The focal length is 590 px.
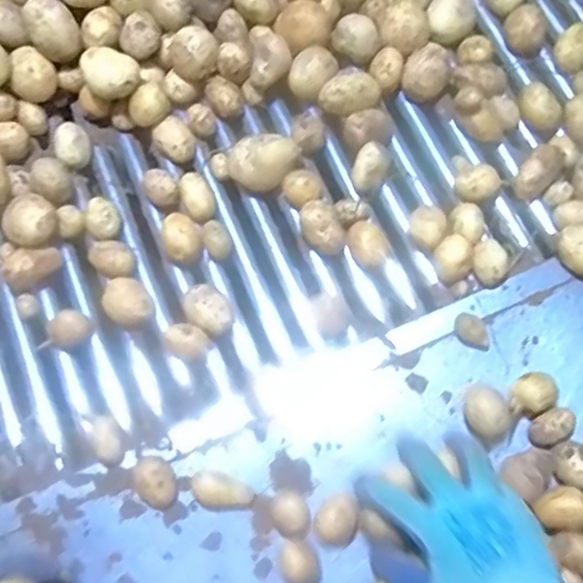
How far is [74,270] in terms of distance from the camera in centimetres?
56.0

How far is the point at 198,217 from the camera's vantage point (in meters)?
0.546

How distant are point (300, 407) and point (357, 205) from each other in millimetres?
191

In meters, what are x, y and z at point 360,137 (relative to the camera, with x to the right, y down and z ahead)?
(0.065, -0.146, 0.560)

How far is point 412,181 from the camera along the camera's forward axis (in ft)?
1.878

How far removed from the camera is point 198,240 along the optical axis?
0.540m

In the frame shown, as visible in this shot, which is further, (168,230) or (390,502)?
(168,230)

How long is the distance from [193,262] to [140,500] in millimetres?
213

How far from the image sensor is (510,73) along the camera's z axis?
1.969 feet

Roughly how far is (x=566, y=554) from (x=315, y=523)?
0.194m

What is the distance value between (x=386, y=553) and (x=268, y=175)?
33.8cm

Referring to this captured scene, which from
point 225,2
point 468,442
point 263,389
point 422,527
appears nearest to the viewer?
point 422,527

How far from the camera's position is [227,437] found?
507 mm

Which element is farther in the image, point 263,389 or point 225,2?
point 225,2

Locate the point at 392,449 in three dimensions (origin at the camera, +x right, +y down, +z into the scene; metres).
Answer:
(0.085, 0.133, 0.497)

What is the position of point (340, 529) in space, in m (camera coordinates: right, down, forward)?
(0.039, 0.191, 0.473)

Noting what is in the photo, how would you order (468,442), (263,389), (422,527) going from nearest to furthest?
(422,527) < (468,442) < (263,389)

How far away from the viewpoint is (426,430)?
1.654 ft

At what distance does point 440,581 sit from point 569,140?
419 mm

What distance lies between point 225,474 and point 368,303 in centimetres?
19.5

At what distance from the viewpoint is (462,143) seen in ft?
1.928

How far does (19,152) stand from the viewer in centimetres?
57.3

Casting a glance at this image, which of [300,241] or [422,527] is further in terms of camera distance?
[300,241]
